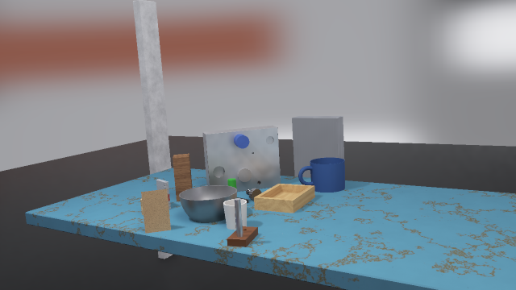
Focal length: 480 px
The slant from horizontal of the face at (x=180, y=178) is 90°.
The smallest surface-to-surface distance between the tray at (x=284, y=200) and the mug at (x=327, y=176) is 28 mm.
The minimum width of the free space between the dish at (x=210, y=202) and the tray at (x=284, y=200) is 41 mm.
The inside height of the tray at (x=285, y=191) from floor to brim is 18 mm.
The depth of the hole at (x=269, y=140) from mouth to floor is 6 mm.
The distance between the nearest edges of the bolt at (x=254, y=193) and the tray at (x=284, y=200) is 18 mm.
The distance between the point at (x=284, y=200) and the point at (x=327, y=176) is 172 mm.
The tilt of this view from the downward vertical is 81°.
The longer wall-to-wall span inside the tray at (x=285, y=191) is 108 mm.
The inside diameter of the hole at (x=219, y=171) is 28 mm.
